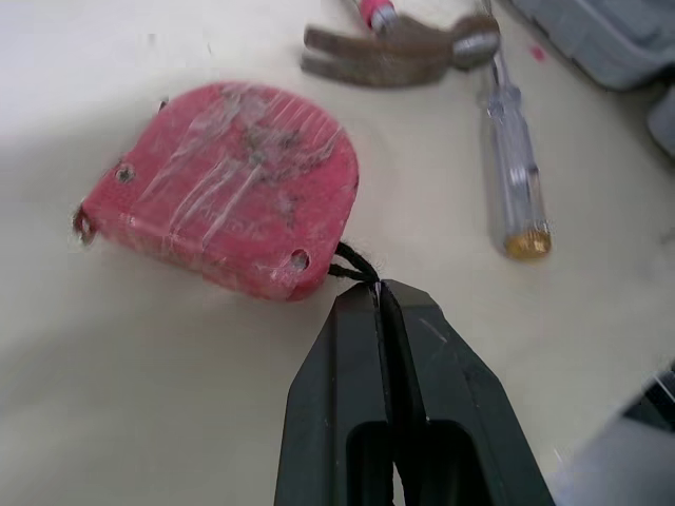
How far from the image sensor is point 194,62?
5.61 inches

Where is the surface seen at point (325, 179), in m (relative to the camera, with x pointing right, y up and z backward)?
(-0.004, 0.017, -0.103)

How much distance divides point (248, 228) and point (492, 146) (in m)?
0.101

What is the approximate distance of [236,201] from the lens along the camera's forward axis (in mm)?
95

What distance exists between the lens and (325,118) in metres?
0.112

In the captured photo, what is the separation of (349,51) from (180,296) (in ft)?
0.322

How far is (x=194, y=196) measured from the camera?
0.307 feet

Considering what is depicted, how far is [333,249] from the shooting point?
95 millimetres

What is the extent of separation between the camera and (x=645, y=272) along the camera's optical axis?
0.142m

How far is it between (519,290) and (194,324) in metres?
0.096

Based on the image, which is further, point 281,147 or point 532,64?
point 532,64

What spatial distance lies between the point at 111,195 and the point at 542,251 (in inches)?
4.57

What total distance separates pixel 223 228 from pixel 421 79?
0.336ft

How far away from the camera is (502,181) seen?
0.455 feet

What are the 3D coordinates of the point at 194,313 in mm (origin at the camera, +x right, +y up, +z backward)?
(-37, -16, -107)

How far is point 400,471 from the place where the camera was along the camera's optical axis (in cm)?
6.2

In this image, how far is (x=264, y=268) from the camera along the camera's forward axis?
8.8cm

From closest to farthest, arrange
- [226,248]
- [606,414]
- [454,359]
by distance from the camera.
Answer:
[454,359]
[226,248]
[606,414]

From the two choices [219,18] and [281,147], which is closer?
[281,147]

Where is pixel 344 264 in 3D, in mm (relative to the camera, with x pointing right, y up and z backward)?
(1, -4, -116)

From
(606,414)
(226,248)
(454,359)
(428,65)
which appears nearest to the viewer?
(454,359)

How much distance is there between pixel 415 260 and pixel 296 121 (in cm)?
5.2
